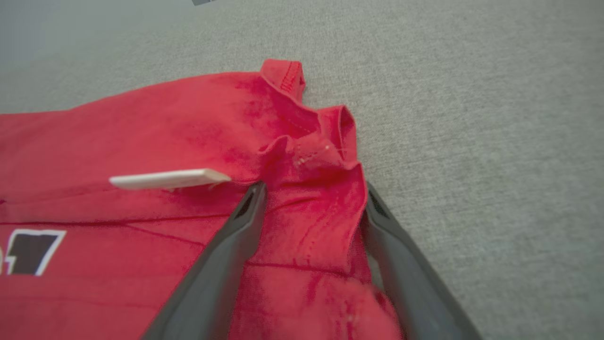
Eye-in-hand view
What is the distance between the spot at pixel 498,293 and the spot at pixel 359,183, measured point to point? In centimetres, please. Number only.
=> 5.6
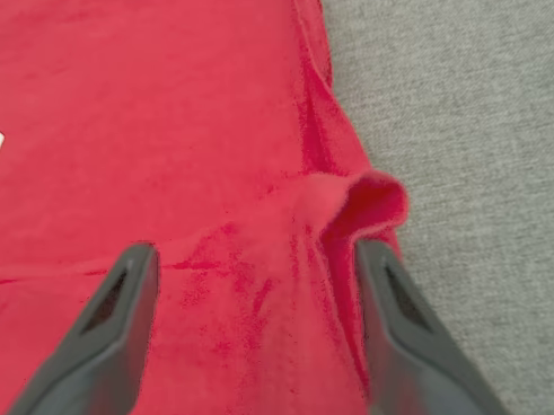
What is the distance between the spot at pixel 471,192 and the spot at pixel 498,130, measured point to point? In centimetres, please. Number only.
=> 2.1
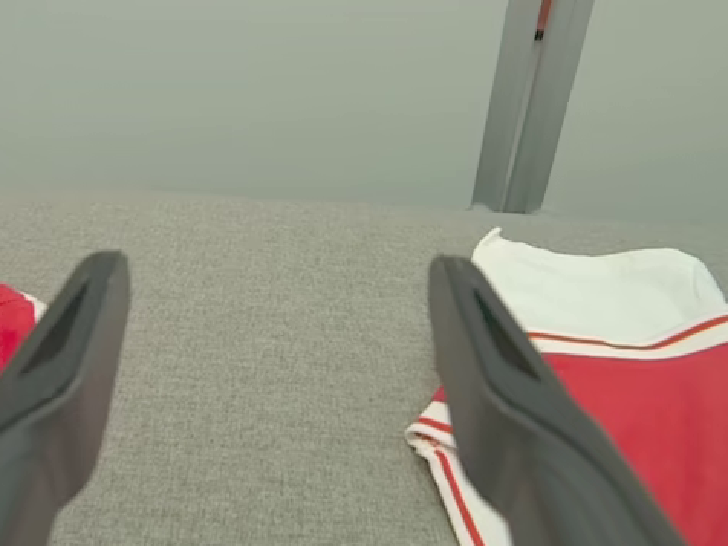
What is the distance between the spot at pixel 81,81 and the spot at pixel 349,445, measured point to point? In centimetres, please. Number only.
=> 58.9
